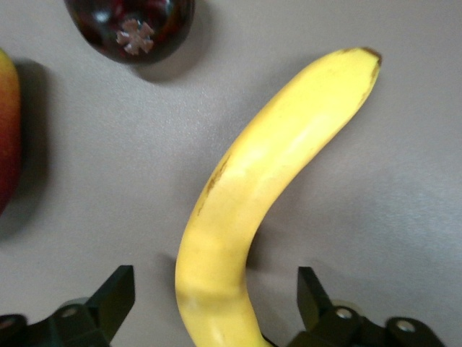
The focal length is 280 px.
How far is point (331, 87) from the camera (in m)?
0.131
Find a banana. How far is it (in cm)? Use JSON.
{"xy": [310, 110], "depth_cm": 13.1}
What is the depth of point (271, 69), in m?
0.165
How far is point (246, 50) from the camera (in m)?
0.165
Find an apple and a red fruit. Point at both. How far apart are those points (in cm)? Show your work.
Apple: at (10, 94), depth ≈ 15.6 cm
Red fruit: at (133, 32), depth ≈ 12.6 cm
Gap across the image ≈ 8.3 cm
Depth gap = 15.6 - 12.6 = 3.0 cm
Distance = sqrt(gap across the image^2 + depth gap^2) = sqrt(8.3^2 + 3.0^2) = 8.8 cm
